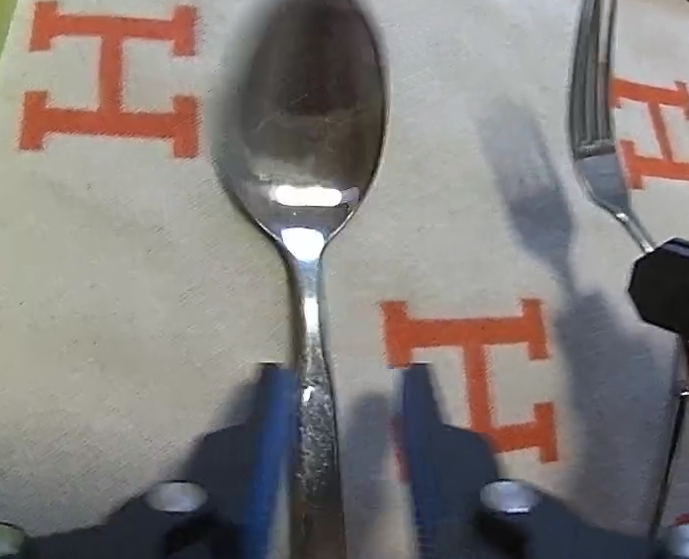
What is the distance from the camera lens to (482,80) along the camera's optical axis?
0.167m

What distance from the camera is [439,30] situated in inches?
6.57

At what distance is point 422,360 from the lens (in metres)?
0.147

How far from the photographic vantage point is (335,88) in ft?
0.472

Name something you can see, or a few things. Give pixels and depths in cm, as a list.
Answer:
- spoon (308, 146): 14.2 cm

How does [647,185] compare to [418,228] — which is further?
[647,185]

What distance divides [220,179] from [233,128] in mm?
13

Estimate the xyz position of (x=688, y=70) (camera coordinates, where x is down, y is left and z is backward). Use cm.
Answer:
(-7.6, -13.2, -19.5)

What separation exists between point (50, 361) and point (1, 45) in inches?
3.22

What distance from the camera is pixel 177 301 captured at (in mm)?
135

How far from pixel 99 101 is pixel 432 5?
0.100 metres

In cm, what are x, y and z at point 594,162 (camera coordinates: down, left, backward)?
(-2.7, -6.1, -13.7)

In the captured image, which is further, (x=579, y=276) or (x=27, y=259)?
(x=579, y=276)

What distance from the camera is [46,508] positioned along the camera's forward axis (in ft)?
0.387

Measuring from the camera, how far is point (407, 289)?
149 mm

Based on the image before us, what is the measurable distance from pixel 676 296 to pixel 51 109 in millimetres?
155

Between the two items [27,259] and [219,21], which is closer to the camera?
[27,259]

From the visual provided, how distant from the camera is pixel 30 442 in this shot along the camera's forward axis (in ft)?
0.393
